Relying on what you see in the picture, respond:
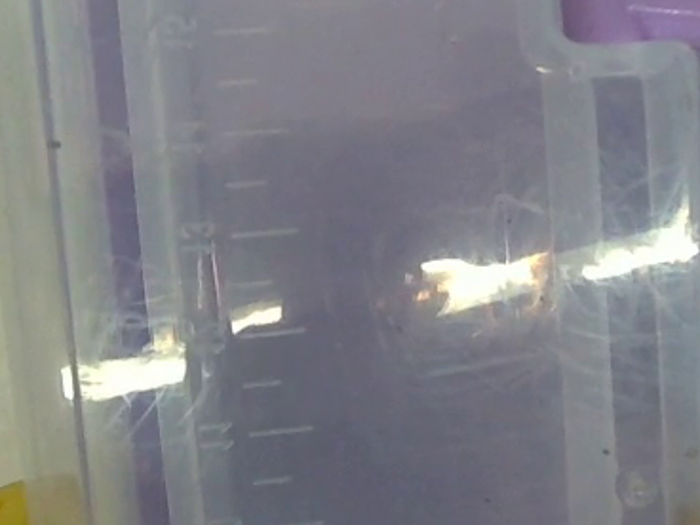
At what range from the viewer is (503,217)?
198mm

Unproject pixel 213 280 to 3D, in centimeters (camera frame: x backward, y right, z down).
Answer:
(-19.9, -3.6, 0.5)

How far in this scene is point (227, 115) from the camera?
0.641ft

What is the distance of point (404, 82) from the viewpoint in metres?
0.20

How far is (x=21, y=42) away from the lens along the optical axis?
0.19 m

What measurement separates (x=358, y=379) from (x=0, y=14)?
132 mm

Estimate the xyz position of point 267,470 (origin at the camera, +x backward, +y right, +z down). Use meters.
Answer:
(-0.204, -0.022, 0.057)

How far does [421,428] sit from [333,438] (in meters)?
0.02

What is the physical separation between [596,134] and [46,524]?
162 mm

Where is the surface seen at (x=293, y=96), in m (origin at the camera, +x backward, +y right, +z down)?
(-0.195, -0.014, -0.043)

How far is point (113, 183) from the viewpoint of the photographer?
0.20 metres

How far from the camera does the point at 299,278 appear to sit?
199 millimetres

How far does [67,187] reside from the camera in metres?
0.20

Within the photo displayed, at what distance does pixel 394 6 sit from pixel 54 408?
0.453 feet

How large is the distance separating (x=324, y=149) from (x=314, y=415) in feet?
0.23

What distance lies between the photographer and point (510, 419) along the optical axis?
7.90 inches

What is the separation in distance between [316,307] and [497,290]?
48 mm

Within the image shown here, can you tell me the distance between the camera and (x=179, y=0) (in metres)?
0.19
